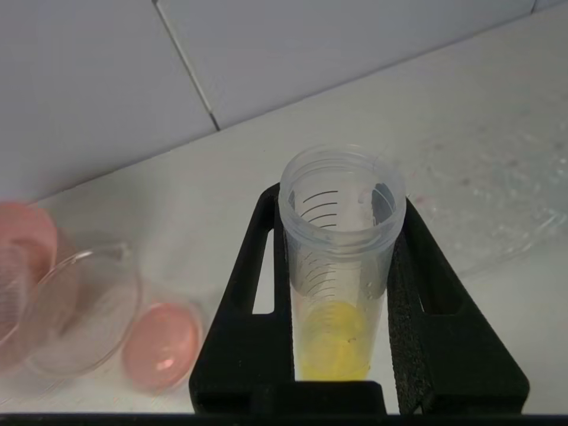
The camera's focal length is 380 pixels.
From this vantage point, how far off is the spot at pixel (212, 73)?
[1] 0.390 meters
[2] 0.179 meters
[1] 0.390 meters
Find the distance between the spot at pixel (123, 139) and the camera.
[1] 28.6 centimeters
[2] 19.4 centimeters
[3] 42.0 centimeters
[3] 42.0 centimeters
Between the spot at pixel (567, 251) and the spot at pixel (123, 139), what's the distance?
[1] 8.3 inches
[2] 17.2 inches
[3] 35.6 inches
[2] 17.2 inches
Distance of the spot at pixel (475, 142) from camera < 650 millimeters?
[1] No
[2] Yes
[2] Yes
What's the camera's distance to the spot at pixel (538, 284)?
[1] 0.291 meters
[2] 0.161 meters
[1] 0.291 meters
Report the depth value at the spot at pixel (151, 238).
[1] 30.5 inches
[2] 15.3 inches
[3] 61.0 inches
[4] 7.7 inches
[2] 15.3 inches
